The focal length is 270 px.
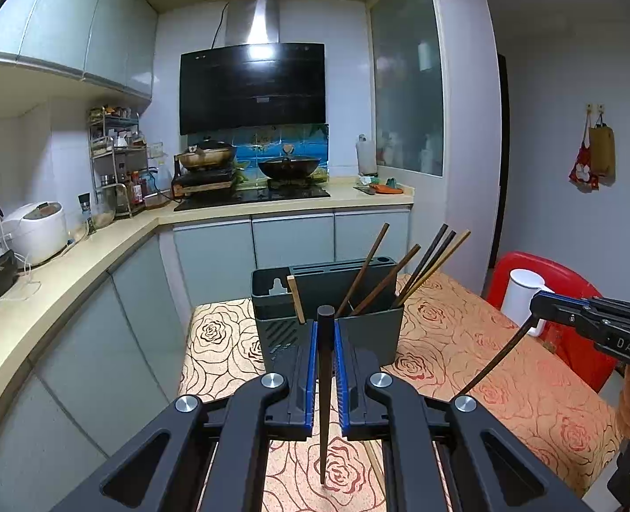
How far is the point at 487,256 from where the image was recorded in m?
1.11

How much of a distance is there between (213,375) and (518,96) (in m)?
2.65

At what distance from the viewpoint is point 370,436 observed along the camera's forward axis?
6.0cm

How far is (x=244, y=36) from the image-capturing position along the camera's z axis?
1.19 meters

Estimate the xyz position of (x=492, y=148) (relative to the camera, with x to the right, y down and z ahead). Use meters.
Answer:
(0.753, -0.463, 0.919)

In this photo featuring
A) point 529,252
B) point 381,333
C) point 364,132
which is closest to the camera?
point 381,333

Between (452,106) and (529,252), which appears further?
(529,252)

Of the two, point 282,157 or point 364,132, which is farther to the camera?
point 364,132

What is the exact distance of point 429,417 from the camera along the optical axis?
6.1cm

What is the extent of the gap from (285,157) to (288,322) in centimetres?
113.0

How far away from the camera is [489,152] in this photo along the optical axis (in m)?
0.92

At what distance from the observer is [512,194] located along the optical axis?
1.87m

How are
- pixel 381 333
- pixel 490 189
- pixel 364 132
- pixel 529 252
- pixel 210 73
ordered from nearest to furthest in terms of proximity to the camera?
pixel 381 333 → pixel 490 189 → pixel 210 73 → pixel 364 132 → pixel 529 252

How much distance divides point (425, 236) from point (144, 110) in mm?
1791

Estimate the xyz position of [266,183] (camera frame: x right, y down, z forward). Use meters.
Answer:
(-0.287, -0.427, 1.562)

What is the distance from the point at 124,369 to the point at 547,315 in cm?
98.4

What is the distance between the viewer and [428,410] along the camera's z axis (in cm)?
6.4

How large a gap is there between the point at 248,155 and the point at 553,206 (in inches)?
87.91

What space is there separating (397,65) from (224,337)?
4.837 feet

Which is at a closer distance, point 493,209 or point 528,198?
point 493,209

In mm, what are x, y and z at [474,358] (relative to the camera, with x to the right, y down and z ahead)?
(284, 181, 401)

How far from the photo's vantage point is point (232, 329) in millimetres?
520

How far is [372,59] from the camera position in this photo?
1419mm
